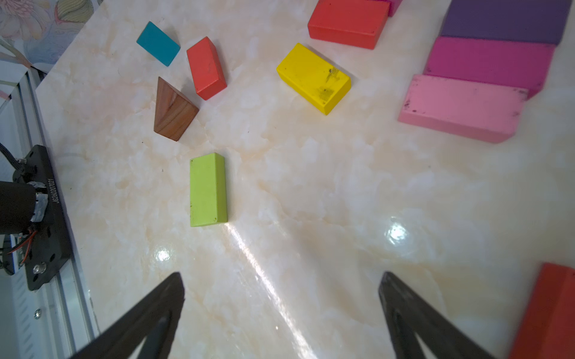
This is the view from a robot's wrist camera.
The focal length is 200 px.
Query: Please state the horizontal and vertical adjustment that aligns the gripper's axis with the pale pink block at (474, 110).
Result: right 4.7 inches / up 2.5 inches
Query: Report the distance the purple block at (508, 20) lies ahead of the fingertips along the gripper's heading.
Result: about 3.7 inches
Query: To aim straight at the brown triangle, how far up or down in the gripper's own frame should the gripper travel?
Result: up 1.9 inches
Query: how far left or right do the fingers have to go to be in line with the purple block at (508, 20)
Result: right 5.7 inches
Query: What's the forward offset of the pale pink block at (474, 110) from the fingertips along the tool axis?
Result: about 2.6 inches
